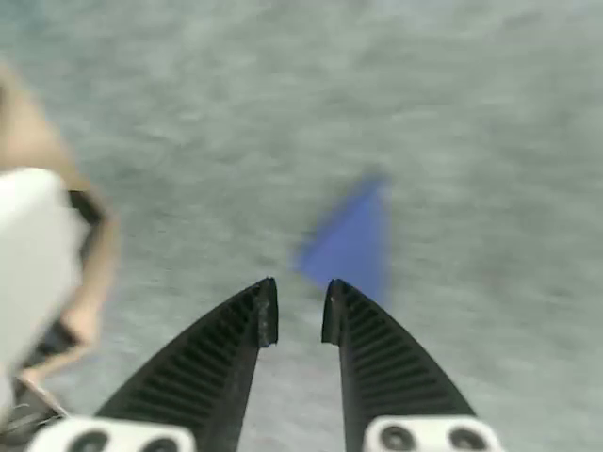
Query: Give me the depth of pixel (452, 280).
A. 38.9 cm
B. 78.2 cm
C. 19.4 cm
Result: C. 19.4 cm
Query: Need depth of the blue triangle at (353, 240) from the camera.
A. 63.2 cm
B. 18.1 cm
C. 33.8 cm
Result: B. 18.1 cm
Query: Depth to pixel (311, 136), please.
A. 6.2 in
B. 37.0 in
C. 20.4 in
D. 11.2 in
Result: A. 6.2 in
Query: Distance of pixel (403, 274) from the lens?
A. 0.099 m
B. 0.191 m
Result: B. 0.191 m
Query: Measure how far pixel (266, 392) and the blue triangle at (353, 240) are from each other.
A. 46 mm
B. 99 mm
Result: B. 99 mm
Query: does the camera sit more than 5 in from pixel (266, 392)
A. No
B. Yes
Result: B. Yes
